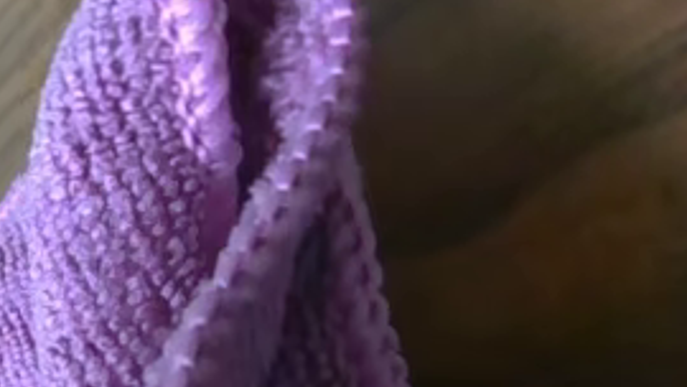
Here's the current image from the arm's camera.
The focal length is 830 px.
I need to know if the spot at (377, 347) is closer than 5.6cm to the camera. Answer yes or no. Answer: no
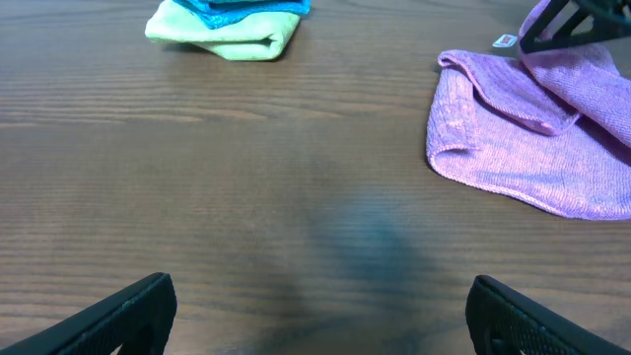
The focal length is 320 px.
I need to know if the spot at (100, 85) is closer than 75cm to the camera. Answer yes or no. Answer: yes
